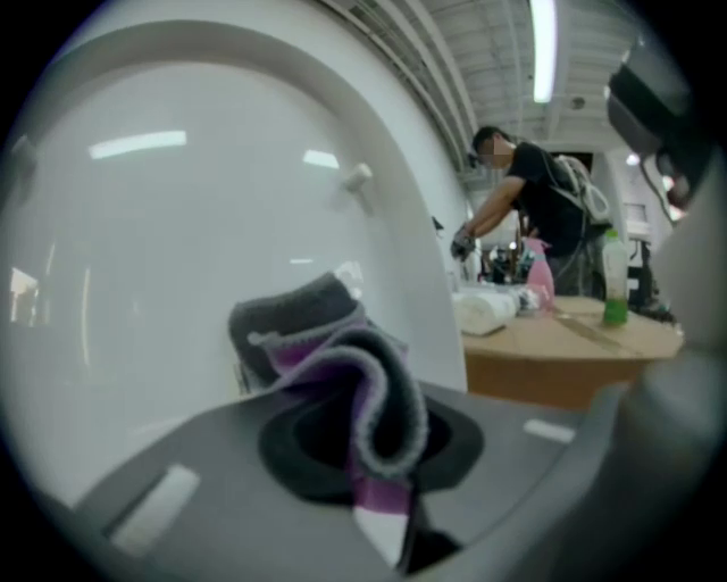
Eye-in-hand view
less depth (the spot at pixel [425, 235] vs the spot at pixel [517, 332]) - the spot at pixel [425, 235]
the spot at pixel [456, 150] depth from viewpoint - 73.6 inches
camera range to the spot at pixel [324, 209] - 4.6 inches
